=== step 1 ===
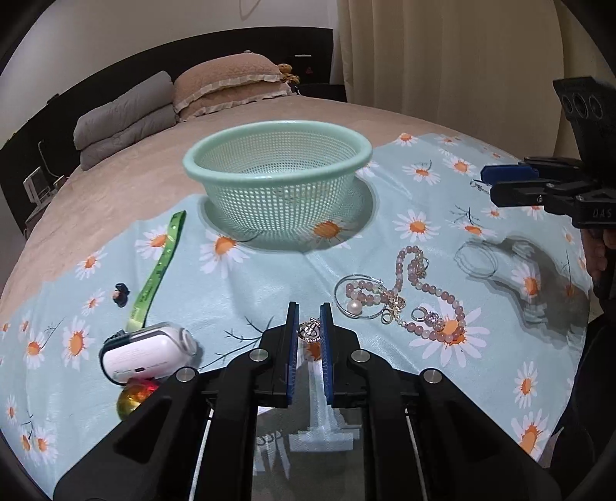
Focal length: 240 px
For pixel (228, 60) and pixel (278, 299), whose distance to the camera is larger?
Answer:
Pixel (228, 60), by depth.
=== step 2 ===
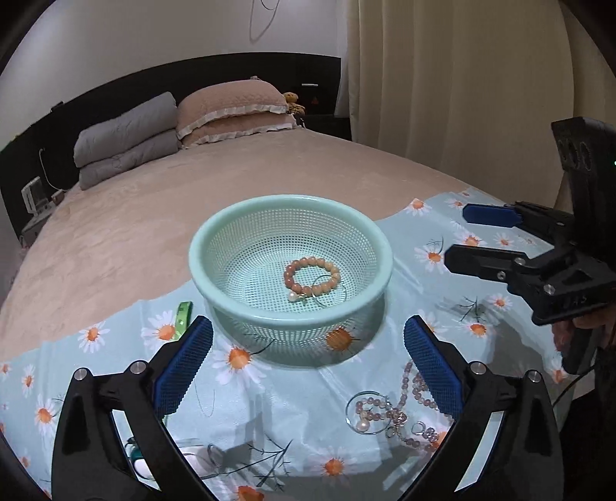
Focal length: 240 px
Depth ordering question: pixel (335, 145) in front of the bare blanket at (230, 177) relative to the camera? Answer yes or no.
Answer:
No.
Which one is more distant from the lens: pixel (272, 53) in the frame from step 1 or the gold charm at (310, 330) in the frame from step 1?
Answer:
Pixel (272, 53) in the frame from step 1 is more distant.
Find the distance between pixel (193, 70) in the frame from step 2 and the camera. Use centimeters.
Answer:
About 108.6 cm from the camera.
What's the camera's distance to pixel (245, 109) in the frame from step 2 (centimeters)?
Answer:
That's 110.7 cm.
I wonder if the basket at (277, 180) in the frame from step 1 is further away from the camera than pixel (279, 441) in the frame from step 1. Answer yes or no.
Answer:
Yes.
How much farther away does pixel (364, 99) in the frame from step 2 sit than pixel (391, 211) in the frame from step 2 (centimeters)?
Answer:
90.7 cm, approximately.
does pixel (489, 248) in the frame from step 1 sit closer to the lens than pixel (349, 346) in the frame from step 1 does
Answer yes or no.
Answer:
No.
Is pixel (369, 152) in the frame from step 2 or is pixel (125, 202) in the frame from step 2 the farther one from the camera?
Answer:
pixel (369, 152) in the frame from step 2
